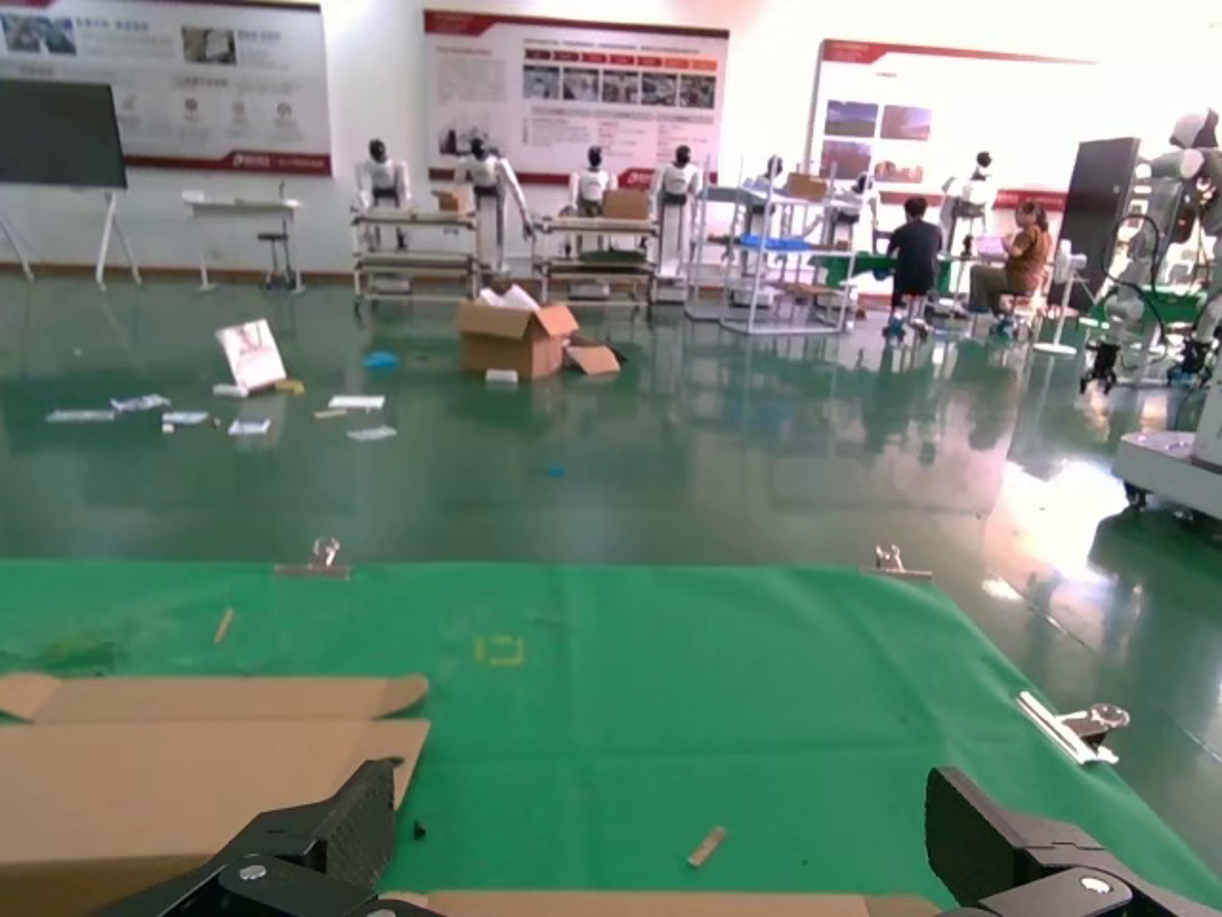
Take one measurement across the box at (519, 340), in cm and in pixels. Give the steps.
Real span ≈ 61.0 cm
Edge pixels: (460, 339), (563, 341)
Apparent span = √((563 − 460)² + (341 − 339)²) = 103 px
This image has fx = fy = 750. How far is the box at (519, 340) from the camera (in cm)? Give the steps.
Depth = focal length × real span / apparent span = 750 × 61.0 / 103 = 444.2 cm
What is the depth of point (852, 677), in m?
0.613
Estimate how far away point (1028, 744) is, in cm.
54.3
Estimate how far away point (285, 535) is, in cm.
263.7
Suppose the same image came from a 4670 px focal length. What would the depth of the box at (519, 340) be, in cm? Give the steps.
Depth = focal length × real span / apparent span = 4670 × 61.0 / 103 = 2765.7 cm
